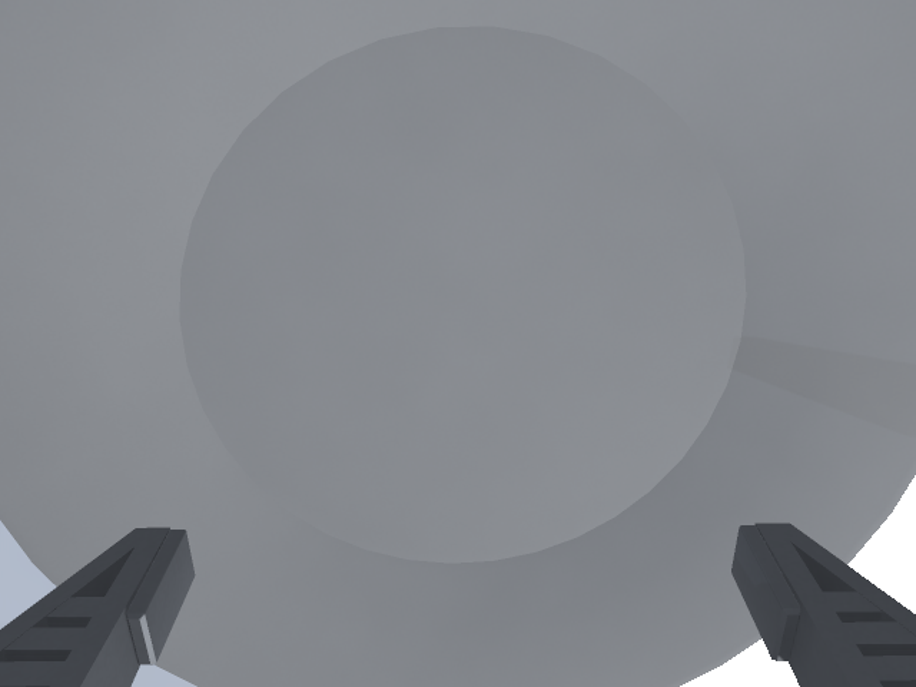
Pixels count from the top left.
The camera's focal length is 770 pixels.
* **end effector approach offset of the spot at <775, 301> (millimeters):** 99
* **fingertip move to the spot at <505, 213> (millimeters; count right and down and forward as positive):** 11, -22, 98
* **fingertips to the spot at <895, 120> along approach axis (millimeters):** 94
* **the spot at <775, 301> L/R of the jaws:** right
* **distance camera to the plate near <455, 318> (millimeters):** 199
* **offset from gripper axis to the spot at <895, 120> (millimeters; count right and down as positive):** 100, -45
